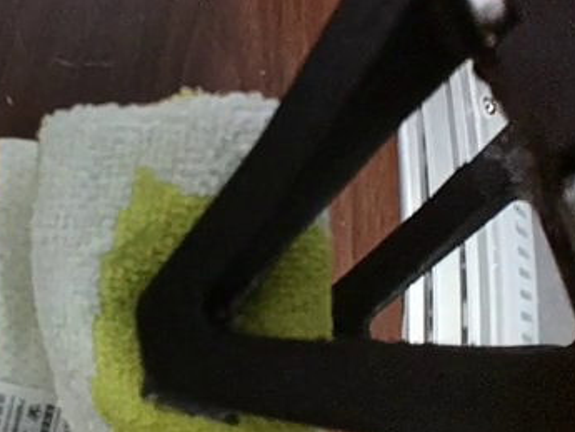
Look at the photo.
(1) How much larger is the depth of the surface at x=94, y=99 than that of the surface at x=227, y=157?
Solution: 4.1 centimetres
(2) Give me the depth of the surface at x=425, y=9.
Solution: 5.6 centimetres
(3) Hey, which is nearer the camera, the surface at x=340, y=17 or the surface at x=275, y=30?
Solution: the surface at x=340, y=17
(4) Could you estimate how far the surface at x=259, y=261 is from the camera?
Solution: 7.3 centimetres
